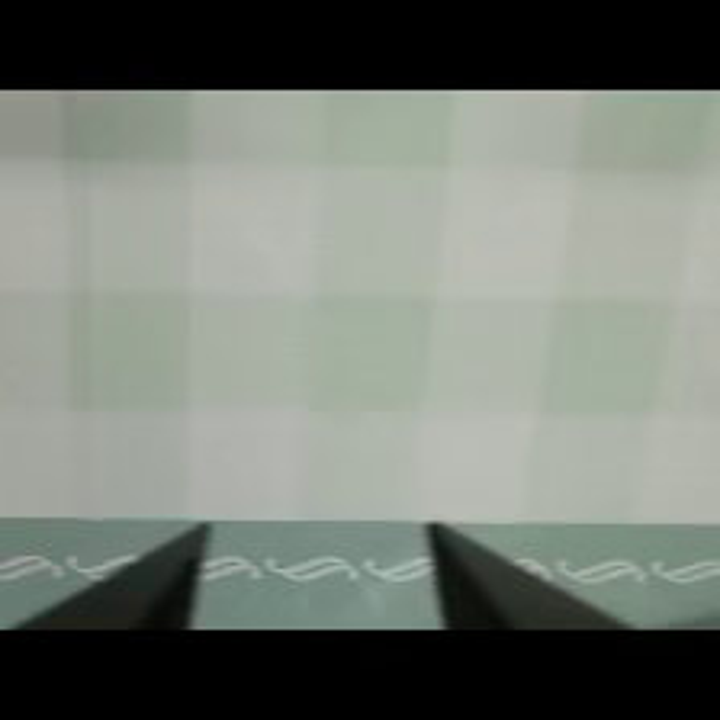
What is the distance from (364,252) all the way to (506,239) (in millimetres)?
49

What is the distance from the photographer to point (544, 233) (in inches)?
10.05

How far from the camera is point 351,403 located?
0.885ft

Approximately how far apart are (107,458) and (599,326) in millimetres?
185

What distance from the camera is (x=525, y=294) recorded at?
26.1cm

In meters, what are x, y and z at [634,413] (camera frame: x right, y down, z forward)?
(0.121, 0.005, 0.277)

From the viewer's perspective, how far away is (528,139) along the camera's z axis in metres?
0.249

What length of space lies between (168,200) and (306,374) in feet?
0.249

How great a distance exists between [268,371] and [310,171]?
7.0cm

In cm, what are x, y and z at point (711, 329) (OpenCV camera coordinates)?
(14.5, -2.6, 26.8)

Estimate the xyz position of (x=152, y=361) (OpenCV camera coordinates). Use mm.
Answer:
(-57, -14, 261)

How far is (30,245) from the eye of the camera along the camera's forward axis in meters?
0.247

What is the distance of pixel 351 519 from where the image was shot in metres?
0.282

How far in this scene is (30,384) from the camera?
26.2 centimetres

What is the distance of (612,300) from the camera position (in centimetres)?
26.4

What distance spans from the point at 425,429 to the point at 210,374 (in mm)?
82

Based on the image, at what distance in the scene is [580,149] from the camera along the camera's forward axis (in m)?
0.245

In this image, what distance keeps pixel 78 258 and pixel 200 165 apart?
2.04 inches
